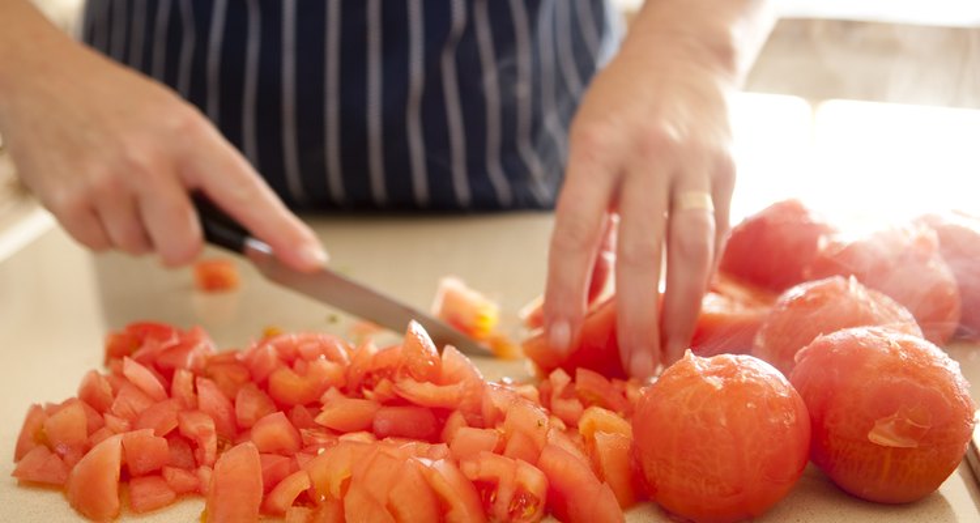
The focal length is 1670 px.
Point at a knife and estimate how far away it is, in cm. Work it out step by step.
Location: (327, 284)
Edge pixels: (201, 224), (486, 354)
Apparent size = sqrt((486 - 201)^2 + (354 - 224)^2) = 313 px
Physical size: about 15.6 cm
Depth = focal length * physical size / apparent size = 1670 * 15.6 / 313 = 83.2 cm
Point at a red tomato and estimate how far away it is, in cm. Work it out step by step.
Location: (823, 317)
Edge pixels: (757, 335), (893, 300)
Apparent size = sqrt((893 - 757)^2 + (335 - 300)^2) = 140 px
Physical size: about 5.9 cm
Depth = focal length * physical size / apparent size = 1670 * 5.9 / 140 = 70.4 cm
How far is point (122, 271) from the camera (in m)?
0.962
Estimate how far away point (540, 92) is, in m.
1.035
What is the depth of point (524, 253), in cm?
96.8
